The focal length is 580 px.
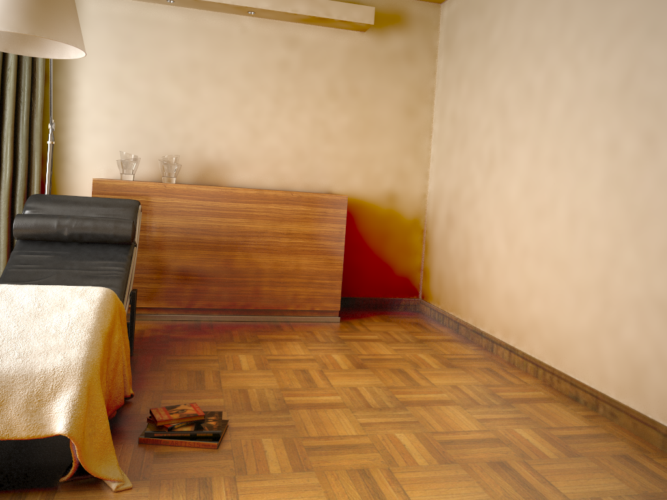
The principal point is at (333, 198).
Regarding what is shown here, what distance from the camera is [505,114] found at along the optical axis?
11.7 ft

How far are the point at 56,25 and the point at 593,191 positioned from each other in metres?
2.43

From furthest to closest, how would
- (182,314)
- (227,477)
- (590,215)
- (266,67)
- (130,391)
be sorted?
(266,67) > (182,314) > (590,215) > (130,391) > (227,477)

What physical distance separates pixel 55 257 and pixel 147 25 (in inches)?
77.2

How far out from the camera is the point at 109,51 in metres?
4.03

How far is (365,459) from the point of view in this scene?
79.1 inches

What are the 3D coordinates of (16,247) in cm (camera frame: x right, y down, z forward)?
(-158, 24, 288)

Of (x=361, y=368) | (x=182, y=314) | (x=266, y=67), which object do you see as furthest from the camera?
(x=266, y=67)

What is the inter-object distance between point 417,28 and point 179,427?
3.54 metres

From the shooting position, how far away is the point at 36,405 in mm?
1631

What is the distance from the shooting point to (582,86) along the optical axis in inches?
113

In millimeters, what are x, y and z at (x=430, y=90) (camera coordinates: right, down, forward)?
(777, -864, 4622)

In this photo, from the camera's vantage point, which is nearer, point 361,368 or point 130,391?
point 130,391

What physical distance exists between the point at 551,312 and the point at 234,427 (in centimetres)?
174

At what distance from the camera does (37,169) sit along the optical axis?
3.73 m

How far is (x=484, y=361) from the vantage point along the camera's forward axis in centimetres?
332

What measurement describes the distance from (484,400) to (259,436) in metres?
1.13

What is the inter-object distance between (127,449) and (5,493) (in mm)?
393

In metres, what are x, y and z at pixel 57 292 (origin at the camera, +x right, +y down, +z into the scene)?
(-0.97, 0.33, 2.02)

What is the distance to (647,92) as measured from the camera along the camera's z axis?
2465mm

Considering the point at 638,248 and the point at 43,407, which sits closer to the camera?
the point at 43,407

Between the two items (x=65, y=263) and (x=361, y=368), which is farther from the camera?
(x=361, y=368)

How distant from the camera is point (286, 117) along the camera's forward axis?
4.35 meters
